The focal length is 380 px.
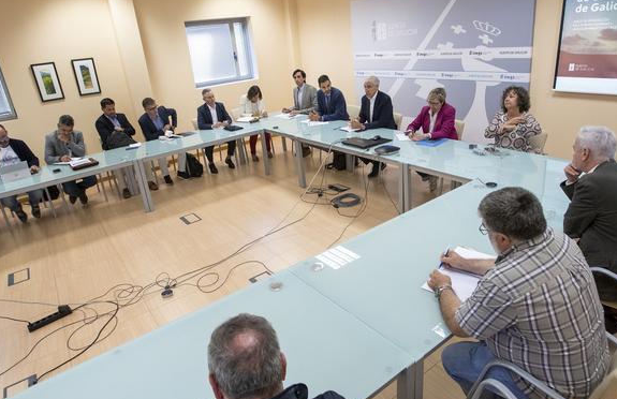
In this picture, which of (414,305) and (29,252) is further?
(29,252)

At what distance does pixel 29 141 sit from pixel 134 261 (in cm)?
328

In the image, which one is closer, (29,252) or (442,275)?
(442,275)

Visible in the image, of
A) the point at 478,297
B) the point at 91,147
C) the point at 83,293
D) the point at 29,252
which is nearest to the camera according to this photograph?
the point at 478,297

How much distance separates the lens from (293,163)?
236 inches

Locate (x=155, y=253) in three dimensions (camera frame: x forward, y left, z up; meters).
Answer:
(3.76, 1.53, -0.54)

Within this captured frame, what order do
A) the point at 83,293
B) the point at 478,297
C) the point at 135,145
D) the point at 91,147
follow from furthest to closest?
1. the point at 91,147
2. the point at 135,145
3. the point at 83,293
4. the point at 478,297

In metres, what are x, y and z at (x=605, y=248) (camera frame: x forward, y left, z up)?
(1.92, -1.42, -0.23)

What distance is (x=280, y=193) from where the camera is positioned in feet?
16.2

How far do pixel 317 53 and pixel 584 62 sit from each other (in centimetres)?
449

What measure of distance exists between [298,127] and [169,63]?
2.88 m

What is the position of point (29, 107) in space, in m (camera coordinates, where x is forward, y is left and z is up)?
(5.30, 4.02, 1.32)

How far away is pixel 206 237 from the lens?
3.99 metres

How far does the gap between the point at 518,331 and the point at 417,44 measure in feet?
16.5

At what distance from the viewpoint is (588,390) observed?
136 centimetres

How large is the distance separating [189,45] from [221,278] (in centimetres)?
499

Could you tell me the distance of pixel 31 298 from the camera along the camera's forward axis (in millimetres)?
3211

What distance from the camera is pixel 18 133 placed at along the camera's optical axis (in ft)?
17.4

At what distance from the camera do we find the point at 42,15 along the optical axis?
16.8ft

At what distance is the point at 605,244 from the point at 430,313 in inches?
41.0

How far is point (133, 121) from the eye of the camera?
6.18m

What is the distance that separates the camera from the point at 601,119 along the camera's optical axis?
405 cm
